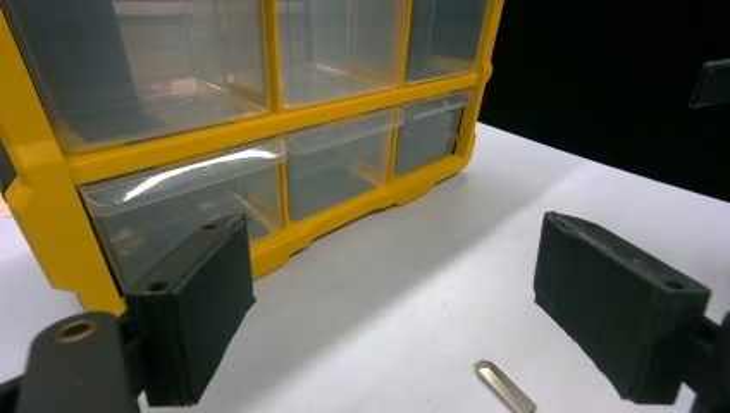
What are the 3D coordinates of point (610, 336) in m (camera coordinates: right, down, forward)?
(0.049, 0.026, 0.074)

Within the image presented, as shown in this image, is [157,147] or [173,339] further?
[157,147]

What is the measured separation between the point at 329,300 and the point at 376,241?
0.08m

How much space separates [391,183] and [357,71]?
119mm

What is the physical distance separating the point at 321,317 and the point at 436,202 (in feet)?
0.63

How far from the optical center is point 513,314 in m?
0.27

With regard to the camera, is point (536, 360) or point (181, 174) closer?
point (181, 174)

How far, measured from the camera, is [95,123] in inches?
7.14

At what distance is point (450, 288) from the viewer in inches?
11.45

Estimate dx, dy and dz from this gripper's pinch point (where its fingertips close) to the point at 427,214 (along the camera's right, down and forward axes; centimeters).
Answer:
(5.4, 0.0, 26.4)

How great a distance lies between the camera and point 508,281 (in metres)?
0.30

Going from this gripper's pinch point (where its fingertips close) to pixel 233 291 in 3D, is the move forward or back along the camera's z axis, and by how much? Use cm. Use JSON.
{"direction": "back", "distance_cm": 2.8}

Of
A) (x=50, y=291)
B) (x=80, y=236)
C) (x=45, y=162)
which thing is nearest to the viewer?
(x=45, y=162)

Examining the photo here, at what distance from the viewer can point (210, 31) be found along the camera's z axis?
20.2cm

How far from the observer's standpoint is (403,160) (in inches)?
14.70

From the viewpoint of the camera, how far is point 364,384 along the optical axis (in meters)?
0.22

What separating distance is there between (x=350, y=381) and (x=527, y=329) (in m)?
0.13

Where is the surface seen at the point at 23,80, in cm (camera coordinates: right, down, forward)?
(-13.8, -5.1, 15.0)

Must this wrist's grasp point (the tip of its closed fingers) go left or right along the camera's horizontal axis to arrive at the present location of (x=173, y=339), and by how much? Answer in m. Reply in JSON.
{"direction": "left", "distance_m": 0.043}

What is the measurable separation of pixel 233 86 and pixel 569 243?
204 millimetres

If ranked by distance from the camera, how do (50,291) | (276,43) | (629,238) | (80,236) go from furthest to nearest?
(629,238)
(50,291)
(276,43)
(80,236)

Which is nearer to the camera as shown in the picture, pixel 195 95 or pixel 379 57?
pixel 195 95

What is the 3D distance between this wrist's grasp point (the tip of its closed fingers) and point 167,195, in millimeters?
152

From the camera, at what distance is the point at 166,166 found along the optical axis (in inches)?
8.16

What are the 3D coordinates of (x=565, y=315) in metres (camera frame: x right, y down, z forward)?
(0.047, 0.025, 0.087)

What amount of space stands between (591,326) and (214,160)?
8.18 inches

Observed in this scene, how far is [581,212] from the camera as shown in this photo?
400 millimetres
